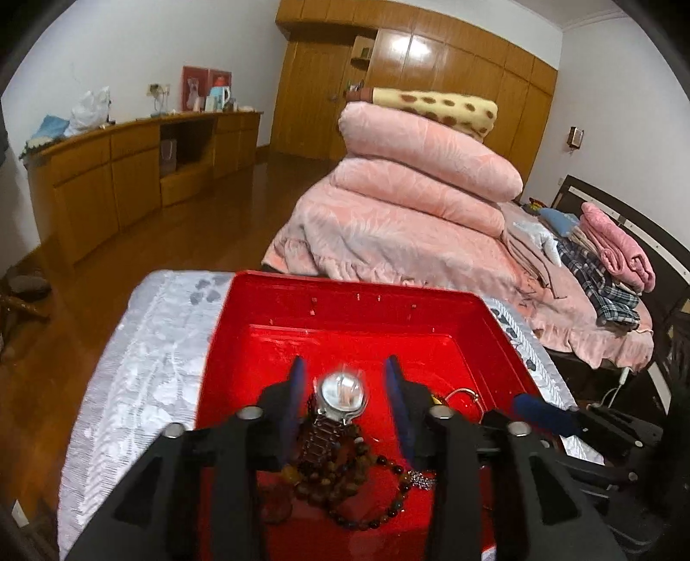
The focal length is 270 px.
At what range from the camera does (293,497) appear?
13.8cm

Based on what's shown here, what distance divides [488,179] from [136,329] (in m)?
0.931

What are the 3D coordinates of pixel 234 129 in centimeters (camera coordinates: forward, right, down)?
(179.4, -94.1, -139.6)

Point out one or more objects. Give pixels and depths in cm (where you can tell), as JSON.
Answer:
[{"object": "silver watch", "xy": [343, 395], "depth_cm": 18.8}, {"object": "red tray", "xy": [345, 302], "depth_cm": 24.7}, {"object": "wooden sideboard", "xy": [130, 173]}]

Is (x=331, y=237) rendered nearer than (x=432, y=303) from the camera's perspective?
No

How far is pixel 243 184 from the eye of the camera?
1.975 meters

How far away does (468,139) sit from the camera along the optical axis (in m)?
0.694

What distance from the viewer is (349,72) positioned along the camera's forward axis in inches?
97.87

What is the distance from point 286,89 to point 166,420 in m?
4.056

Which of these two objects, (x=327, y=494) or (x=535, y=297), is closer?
(x=327, y=494)

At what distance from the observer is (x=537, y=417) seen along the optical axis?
12.6 cm

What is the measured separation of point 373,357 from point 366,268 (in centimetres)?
46.6

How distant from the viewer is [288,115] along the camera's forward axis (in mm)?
3069

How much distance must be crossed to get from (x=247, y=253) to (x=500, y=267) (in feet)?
3.587

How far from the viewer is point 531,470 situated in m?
0.048

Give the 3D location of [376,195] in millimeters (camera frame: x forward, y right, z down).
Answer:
(806, 101, -315)

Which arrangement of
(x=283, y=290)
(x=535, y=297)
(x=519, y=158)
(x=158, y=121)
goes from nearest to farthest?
(x=283, y=290)
(x=535, y=297)
(x=158, y=121)
(x=519, y=158)

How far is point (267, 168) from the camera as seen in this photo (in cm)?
251.2
